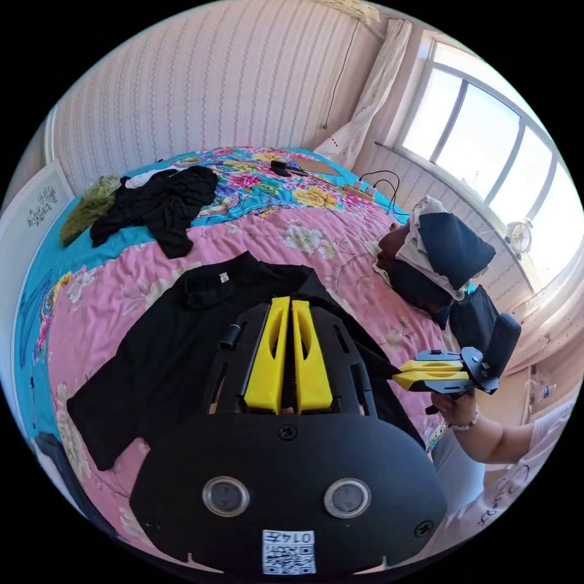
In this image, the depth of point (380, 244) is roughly 51.0 centimeters.
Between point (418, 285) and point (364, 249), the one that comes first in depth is point (418, 285).
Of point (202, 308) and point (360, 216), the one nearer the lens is point (202, 308).
